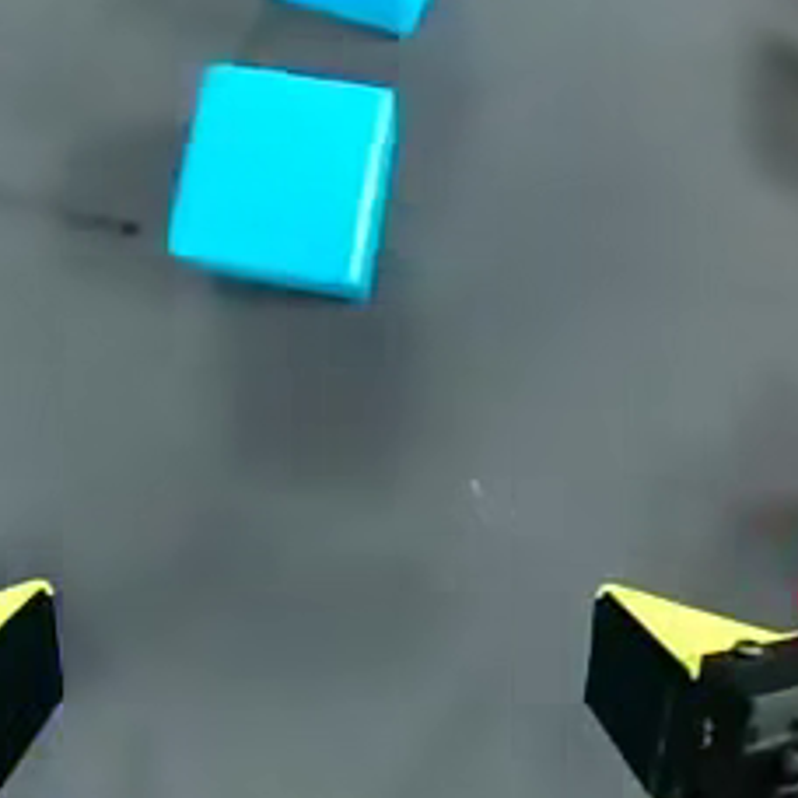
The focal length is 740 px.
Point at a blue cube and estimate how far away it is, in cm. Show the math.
Position in the image: (281, 180)
Edges: (267, 280), (303, 74)
Apparent span = √((303 - 267)² + (280 - 74)²) = 209 px
Real span ≈ 3.2 cm
Depth = focal length × real span / apparent span = 740 × 3.2 / 209 = 11.3 cm
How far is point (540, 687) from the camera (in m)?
0.129
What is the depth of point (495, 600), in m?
0.130
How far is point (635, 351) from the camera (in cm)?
12.9
